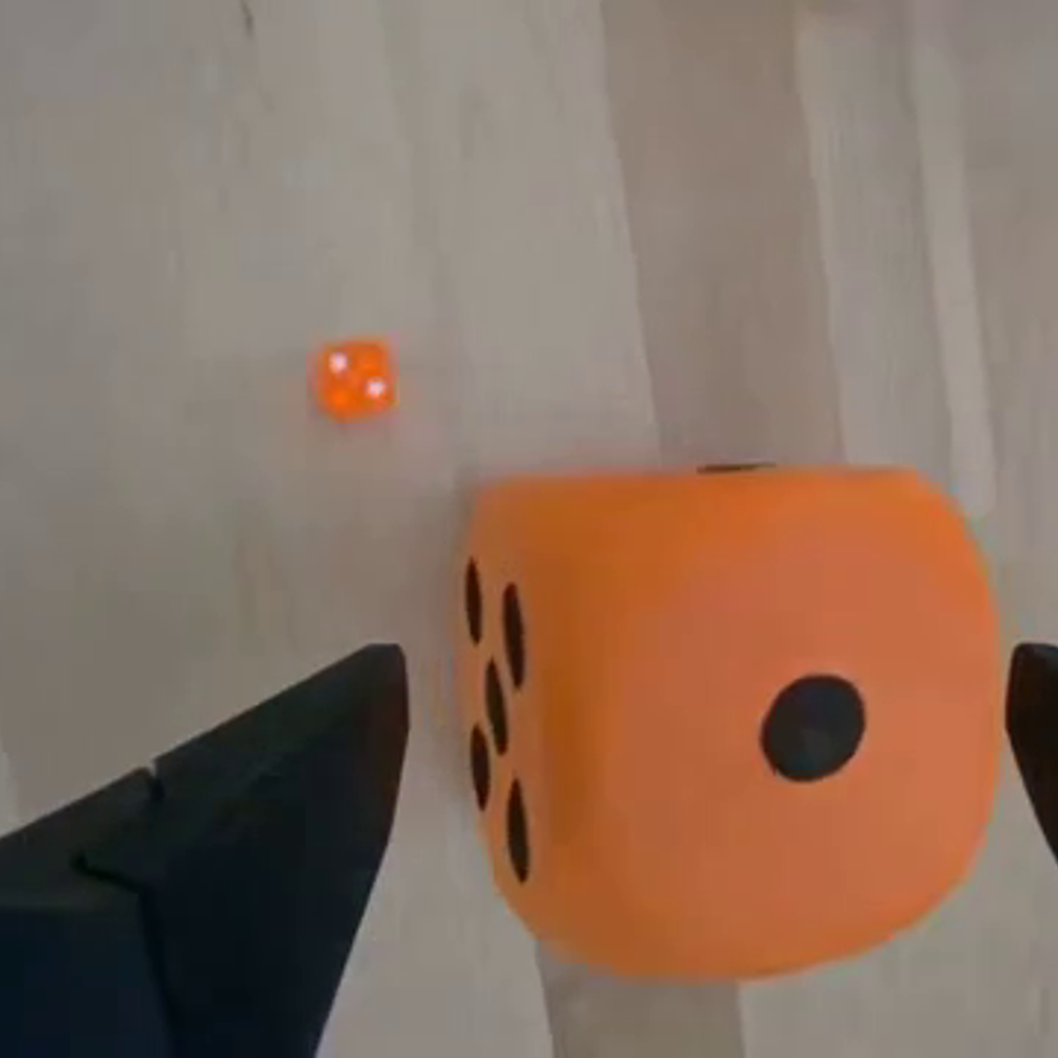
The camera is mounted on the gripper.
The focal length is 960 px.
Question: Teleop here, how wide is the small orange die @ (351,371) so I can set the jaws, in metres?
Answer: Maybe 0.016m.

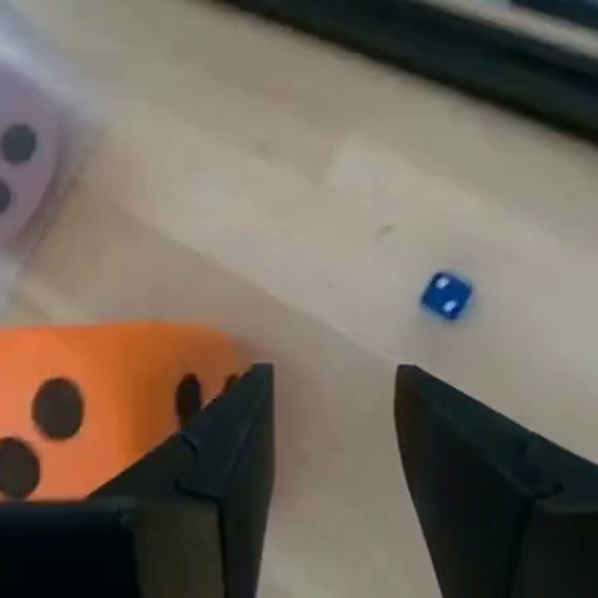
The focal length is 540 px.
Question: Teleop here, how wide is the die @ (449,291) so I can set the jaws, in metres?
Answer: Maybe 0.014m.

